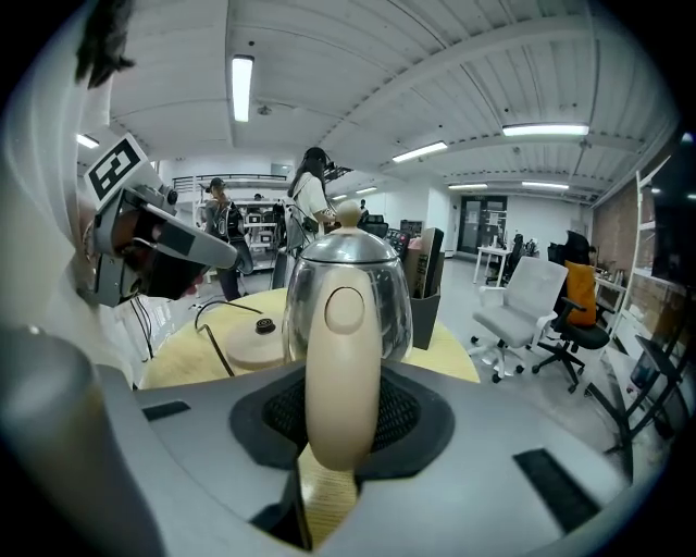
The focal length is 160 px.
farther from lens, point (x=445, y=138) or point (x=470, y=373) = point (x=445, y=138)
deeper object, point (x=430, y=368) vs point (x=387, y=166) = point (x=387, y=166)
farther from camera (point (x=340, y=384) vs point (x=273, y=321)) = point (x=273, y=321)
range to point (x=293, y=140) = 289.1cm
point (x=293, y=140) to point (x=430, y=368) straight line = 428.6cm
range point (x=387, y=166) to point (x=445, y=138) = 197.5cm
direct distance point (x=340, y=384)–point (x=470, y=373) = 25.6cm
